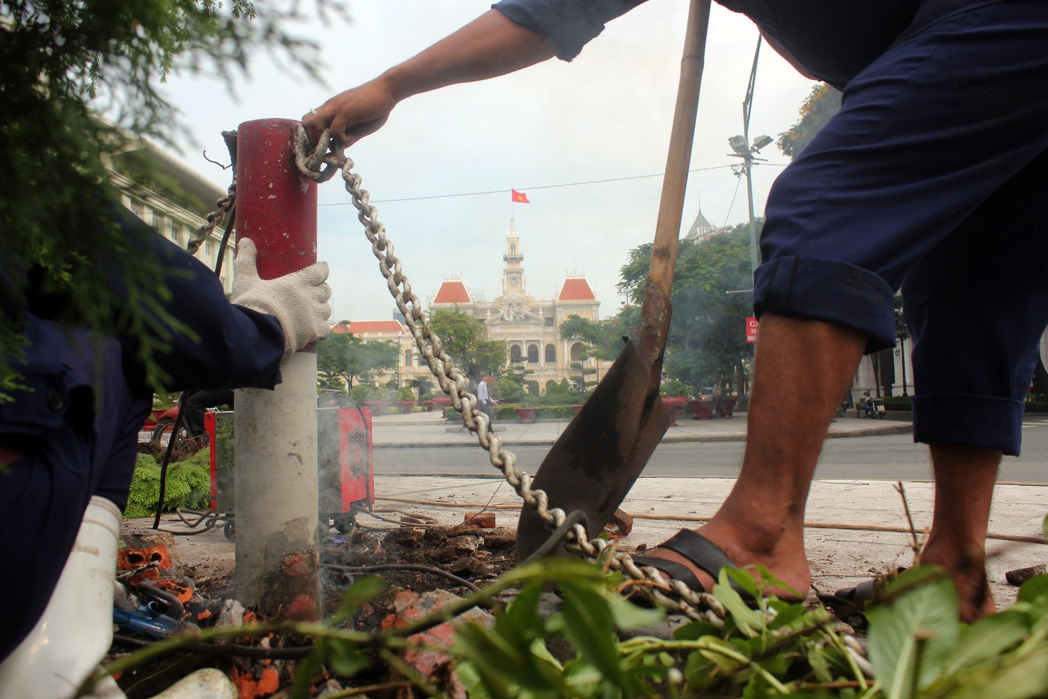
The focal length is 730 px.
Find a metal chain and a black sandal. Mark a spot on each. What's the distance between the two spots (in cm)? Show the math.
Metal chain: pixel (468, 403), depth ~ 109.5 cm
Black sandal: pixel (699, 558), depth ~ 99.7 cm
Difference across the image ~ 38.1 cm
Depth difference = 109.5 - 99.7 = 9.8 cm
Straight-line distance = sqrt(difference across the image**2 + depth difference**2) = sqrt(38.1**2 + 9.8**2) = 39.3 cm
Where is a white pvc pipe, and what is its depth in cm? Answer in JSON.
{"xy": [278, 492], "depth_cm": 133.4}
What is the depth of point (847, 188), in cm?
102.5
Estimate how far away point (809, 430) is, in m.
1.01
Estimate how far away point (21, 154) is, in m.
0.61
